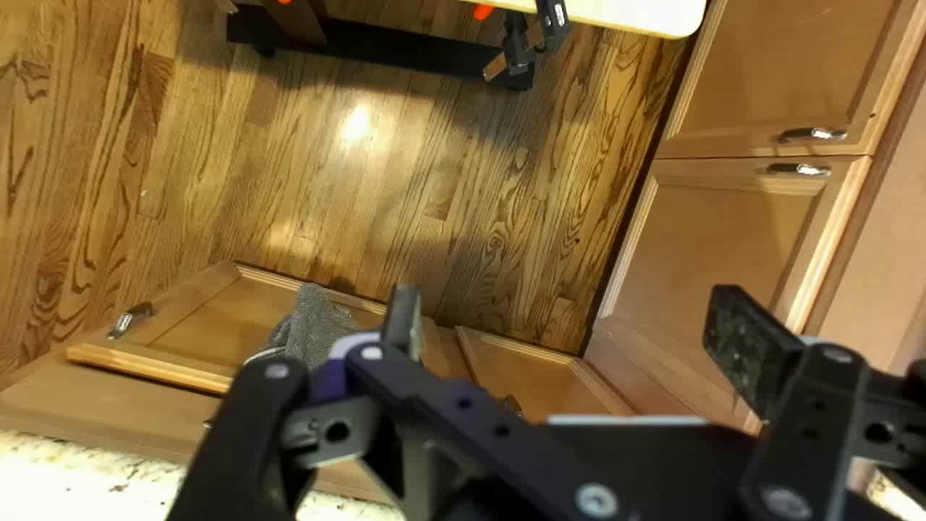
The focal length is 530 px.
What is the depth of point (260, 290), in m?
1.123
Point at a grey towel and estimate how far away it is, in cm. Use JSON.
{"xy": [320, 320], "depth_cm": 76.7}
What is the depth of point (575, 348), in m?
1.479
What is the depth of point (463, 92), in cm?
134.0
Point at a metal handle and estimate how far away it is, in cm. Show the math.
Location: (812, 132)
Edges: (778, 136), (846, 132)
Apparent size = √((846 - 778)² + (136 - 132)²) = 68 px
Real size ≈ 11.0 cm
Distance from the camera = focal length × real size / apparent size = 530 × 11.0 / 68 = 85.7 cm
